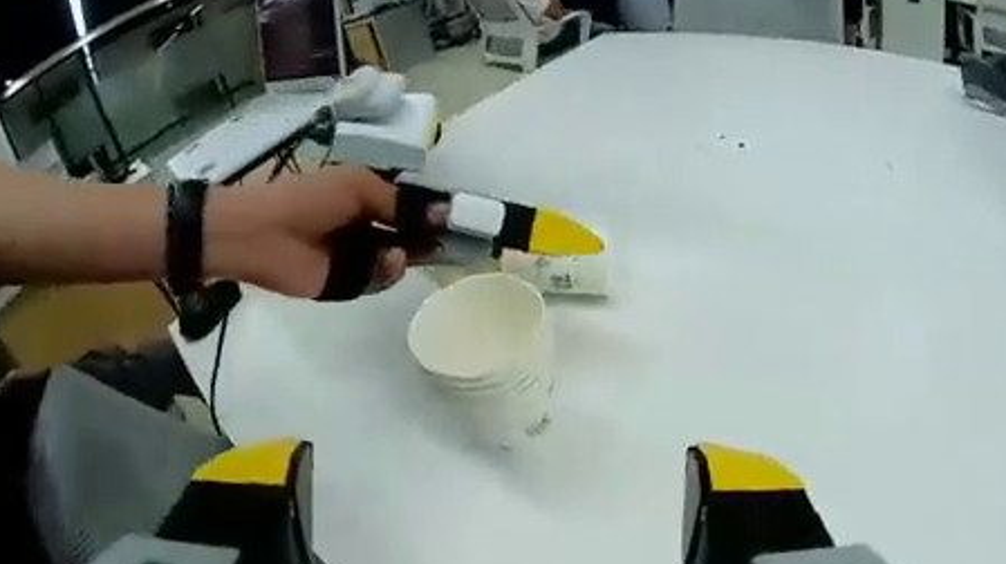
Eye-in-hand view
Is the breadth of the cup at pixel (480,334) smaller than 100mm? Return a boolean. true
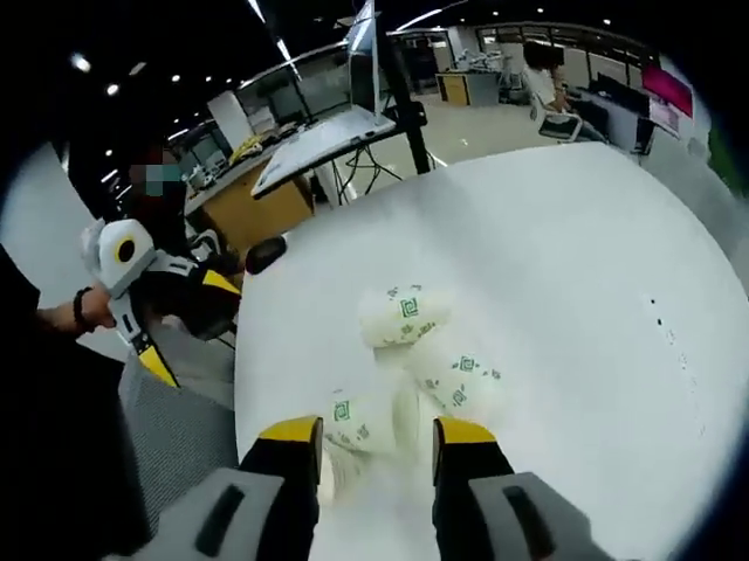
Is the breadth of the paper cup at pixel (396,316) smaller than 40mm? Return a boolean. false
